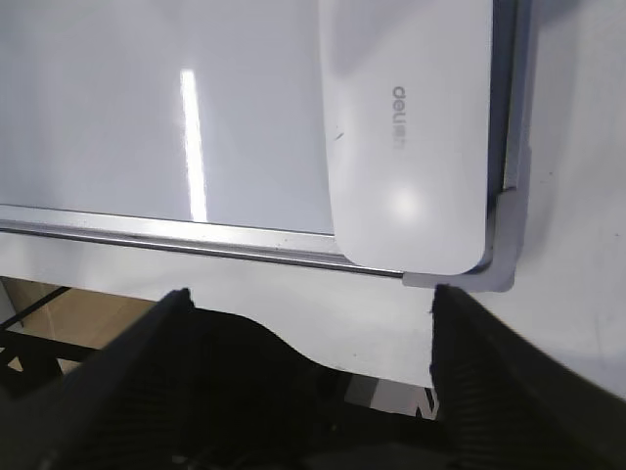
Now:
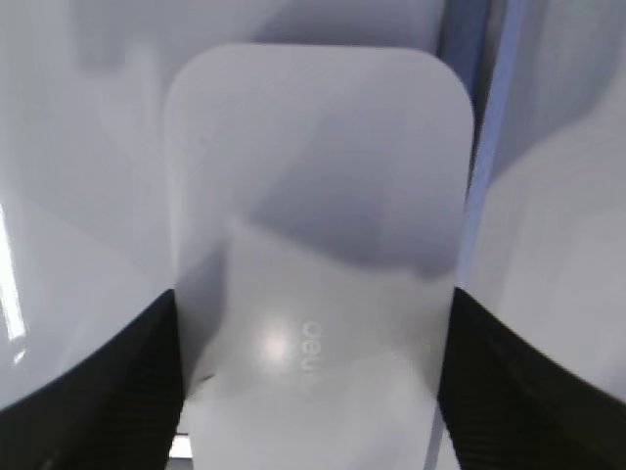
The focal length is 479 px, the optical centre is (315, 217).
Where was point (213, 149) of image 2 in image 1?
out of view
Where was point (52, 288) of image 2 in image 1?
[255, 133]
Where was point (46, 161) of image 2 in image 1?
[258, 44]
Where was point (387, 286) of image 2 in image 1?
[446, 62]
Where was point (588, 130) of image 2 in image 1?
out of view
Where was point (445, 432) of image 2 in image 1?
[535, 268]
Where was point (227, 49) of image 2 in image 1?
out of view
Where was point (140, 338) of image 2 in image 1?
on the gripper
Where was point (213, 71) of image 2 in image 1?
out of view
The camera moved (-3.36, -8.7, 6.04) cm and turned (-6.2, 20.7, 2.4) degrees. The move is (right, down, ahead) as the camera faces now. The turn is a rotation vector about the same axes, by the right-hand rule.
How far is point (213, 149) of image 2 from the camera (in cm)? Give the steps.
Match in image 1: out of view, so can't triangulate
Depth ~ 9.6 cm
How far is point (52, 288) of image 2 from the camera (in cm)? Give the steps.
Match in image 1: (255, 133)
Lens distortion: small
Without the rotation = (255, 133) rotated by (6.2, -20.7, -2.4) degrees = (52, 71)
Shift in y = 71 - 288 = -217 px
Pixels from centre = 71 - 217 = -146 px
Depth = (focal length * move down - pixels from centre * move ahead) / shift = (479 * (-8.7) - (-146) * 6.04) / (-217) = (-4167.3 - (-881.84)) / (-217) = -3285.46 / (-217) = 15.1 cm
